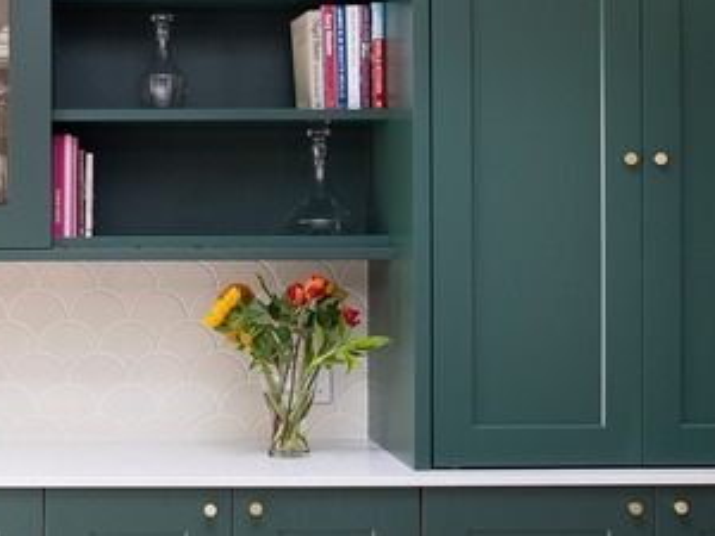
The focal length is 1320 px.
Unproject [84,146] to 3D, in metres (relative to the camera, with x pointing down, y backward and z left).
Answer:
(-0.31, -3.29, 0.69)

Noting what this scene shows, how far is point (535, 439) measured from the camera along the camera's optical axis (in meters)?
2.94

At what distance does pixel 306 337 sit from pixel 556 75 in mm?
803

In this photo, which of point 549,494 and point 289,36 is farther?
point 289,36

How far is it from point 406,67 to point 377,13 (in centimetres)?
24

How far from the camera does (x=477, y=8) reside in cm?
298

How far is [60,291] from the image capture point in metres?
3.32

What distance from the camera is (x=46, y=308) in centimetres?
331

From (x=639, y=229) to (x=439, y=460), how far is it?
0.66 meters

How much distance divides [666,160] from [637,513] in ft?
2.51

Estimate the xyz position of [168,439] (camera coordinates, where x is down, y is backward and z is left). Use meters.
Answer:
(0.44, -3.34, 0.48)

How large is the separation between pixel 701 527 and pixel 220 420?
1169mm

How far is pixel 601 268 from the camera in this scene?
118 inches

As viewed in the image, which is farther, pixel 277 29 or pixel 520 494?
pixel 277 29

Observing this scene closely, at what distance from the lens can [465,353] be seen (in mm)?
2931

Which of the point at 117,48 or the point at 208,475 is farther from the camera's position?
the point at 117,48

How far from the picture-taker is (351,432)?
3424mm

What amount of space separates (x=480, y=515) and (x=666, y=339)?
568 millimetres

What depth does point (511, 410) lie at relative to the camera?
2942mm

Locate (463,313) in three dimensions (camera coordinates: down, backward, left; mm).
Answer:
(100, -2934, -224)

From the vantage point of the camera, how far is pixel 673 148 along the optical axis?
304cm
